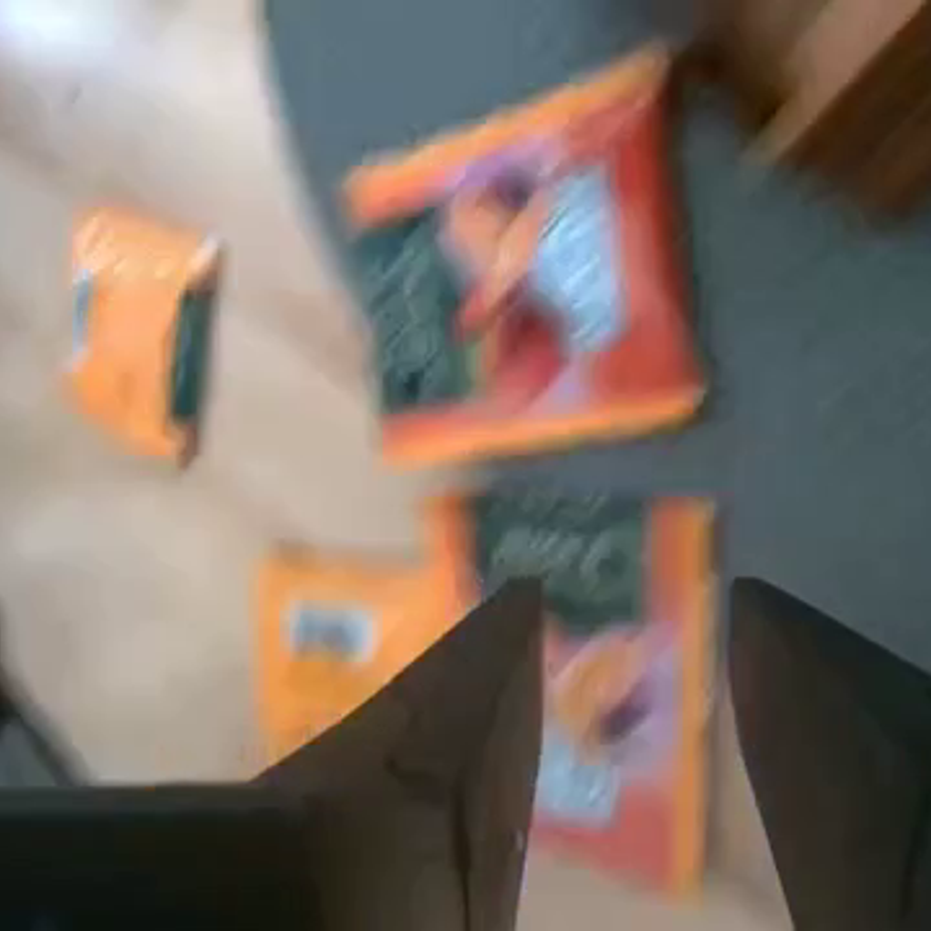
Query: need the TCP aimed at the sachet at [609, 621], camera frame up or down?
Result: Down.
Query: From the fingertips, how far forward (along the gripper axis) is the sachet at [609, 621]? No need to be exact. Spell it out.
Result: Forty-nine millimetres.
